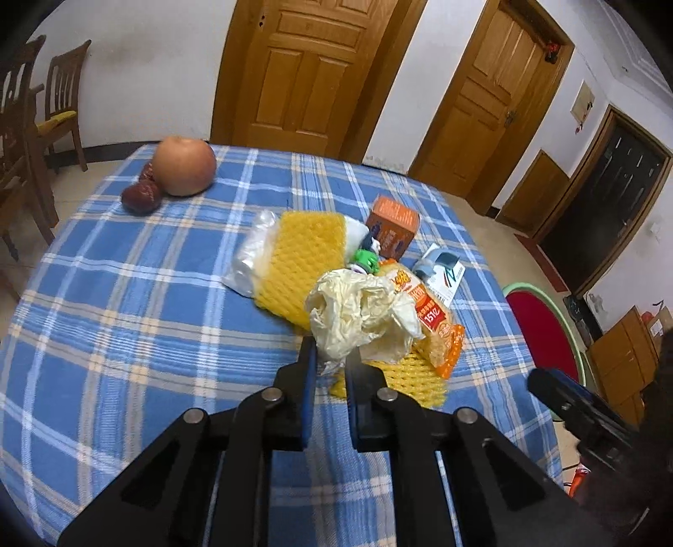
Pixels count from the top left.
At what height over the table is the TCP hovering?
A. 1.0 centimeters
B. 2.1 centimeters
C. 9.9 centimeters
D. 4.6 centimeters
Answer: D
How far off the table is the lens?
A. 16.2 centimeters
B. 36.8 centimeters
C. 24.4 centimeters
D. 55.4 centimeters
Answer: A
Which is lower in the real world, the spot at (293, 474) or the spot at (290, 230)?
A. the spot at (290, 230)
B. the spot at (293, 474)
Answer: B
